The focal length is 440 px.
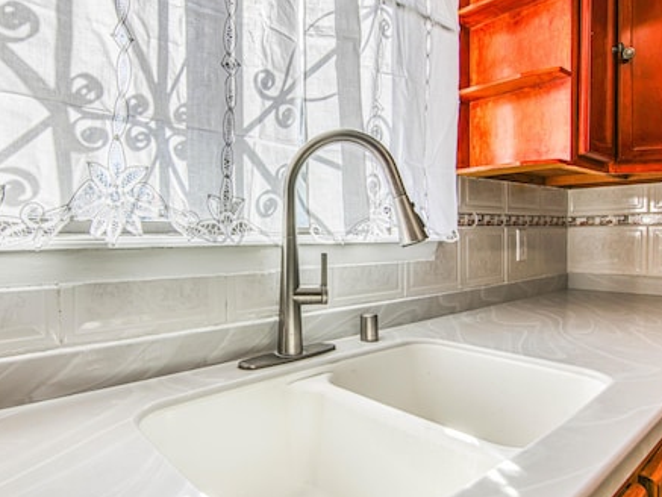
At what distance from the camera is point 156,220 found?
72 centimetres

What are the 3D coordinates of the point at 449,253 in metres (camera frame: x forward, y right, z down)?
(1.40, 0.35, 0.02)

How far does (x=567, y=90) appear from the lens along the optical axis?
128 centimetres

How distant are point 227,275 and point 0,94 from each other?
1.50ft

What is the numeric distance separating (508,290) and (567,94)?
0.69 m

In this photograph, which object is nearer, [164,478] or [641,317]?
[164,478]

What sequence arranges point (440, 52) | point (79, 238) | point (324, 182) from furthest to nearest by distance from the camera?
point (440, 52) → point (324, 182) → point (79, 238)

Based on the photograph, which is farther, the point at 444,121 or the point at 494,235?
the point at 494,235

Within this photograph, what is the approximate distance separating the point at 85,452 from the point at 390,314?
82cm

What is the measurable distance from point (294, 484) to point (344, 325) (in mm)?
394

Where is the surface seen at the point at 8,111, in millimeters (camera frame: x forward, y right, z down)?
(544, -429, -182)

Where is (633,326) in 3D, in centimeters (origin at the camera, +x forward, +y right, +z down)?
(123, 77, 20)

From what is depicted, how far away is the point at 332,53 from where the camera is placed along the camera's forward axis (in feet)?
3.06

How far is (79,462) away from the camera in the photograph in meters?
0.45

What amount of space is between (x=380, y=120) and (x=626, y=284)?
1.48 meters

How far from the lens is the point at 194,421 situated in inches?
25.4

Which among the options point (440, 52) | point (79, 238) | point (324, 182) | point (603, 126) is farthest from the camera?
point (603, 126)

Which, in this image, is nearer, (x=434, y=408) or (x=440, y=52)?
(x=434, y=408)

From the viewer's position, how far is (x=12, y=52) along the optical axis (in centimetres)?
54

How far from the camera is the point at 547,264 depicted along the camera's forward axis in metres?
1.94

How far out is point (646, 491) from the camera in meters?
0.61

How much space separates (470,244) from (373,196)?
0.61 m

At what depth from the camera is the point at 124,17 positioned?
0.64 meters
